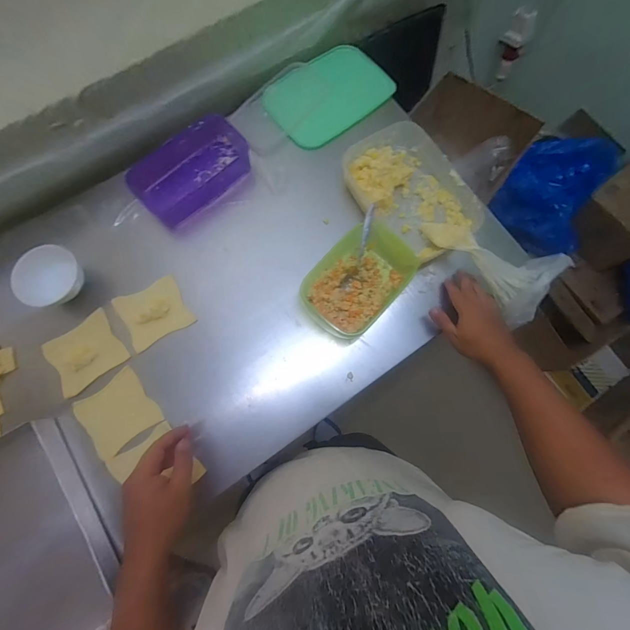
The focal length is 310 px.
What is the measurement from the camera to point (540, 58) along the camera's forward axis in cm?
139.5

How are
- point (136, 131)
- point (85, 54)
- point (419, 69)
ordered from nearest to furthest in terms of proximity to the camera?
point (85, 54), point (136, 131), point (419, 69)

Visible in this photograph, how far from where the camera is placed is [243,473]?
489 millimetres

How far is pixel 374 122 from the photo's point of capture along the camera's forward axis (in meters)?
0.629

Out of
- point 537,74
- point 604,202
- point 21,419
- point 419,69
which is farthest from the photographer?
point 537,74

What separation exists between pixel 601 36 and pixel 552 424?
1683mm

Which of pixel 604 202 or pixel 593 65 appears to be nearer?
pixel 604 202

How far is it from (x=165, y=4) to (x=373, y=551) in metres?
0.743

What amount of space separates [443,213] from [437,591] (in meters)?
0.575

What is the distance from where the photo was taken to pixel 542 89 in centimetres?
144.3

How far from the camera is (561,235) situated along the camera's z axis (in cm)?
107.5

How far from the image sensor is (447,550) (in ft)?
0.722

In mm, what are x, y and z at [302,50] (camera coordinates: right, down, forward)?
(-25, -548, 637)

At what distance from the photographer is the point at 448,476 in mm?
656

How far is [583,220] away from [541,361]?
0.572 meters

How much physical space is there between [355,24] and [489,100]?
1.264ft

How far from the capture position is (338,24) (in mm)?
641

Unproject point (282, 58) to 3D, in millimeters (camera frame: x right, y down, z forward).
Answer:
(-65, -517, 619)

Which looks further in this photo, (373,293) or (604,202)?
(604,202)

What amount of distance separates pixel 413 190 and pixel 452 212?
3.41 inches

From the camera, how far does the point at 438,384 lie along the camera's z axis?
2.291ft

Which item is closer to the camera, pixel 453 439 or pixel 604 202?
pixel 453 439

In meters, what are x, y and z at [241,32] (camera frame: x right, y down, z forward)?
(-0.128, -0.494, 0.537)
